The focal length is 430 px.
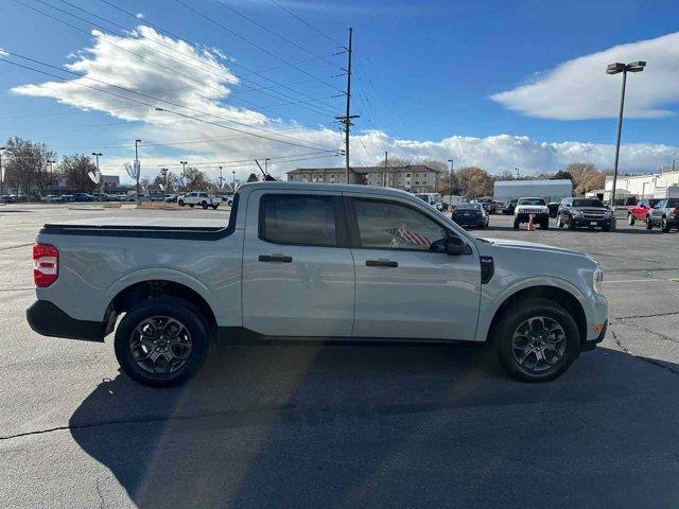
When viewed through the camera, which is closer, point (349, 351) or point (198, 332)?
point (198, 332)

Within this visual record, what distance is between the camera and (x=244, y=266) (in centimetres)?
387

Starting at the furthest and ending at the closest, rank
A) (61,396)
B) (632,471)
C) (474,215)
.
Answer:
(474,215), (61,396), (632,471)

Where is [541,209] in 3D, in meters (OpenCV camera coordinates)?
(11.62, -2.59, 24.98)

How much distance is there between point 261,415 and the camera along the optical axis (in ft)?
11.7

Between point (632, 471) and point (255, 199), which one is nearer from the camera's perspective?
point (632, 471)

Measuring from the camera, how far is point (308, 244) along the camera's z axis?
3934 millimetres

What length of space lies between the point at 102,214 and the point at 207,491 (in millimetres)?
31310

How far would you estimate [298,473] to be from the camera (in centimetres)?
282

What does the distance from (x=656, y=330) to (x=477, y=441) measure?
14.1 ft

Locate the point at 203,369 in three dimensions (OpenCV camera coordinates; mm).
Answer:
(-1392, 1175, 4438)

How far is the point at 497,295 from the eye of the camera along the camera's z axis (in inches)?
158

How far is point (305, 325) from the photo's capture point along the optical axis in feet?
13.0

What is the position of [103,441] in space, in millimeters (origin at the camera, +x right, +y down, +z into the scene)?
(-1705, 1352, 3139)

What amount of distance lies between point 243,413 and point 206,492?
97cm

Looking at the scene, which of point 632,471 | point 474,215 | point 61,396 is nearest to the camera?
point 632,471

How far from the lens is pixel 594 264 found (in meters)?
4.22

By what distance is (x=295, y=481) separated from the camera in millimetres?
2736

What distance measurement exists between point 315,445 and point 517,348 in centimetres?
220

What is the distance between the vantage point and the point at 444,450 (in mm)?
3123

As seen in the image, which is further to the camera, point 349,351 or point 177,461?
point 349,351

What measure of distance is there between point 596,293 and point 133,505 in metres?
4.17

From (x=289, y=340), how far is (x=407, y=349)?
173cm
